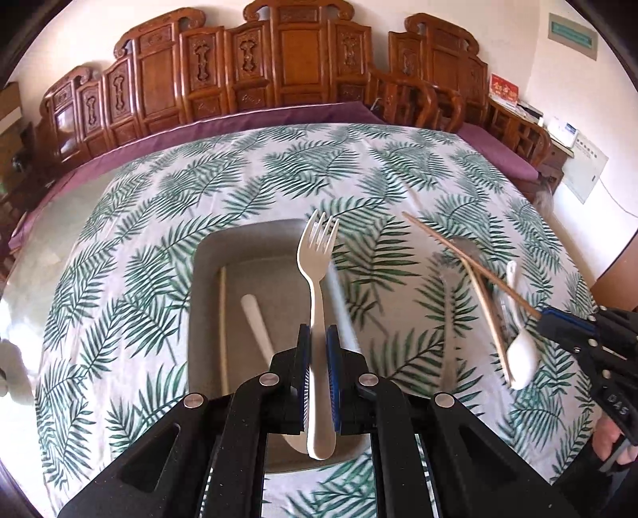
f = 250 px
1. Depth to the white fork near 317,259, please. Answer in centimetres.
About 16.1 cm.
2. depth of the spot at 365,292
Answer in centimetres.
24.8 cm from the camera.
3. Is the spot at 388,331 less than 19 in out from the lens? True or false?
True
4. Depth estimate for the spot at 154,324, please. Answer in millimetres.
Around 215 mm.
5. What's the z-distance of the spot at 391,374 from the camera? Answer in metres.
0.197 m, roughly.
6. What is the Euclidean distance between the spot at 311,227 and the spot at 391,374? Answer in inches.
Approximately 5.6 in.
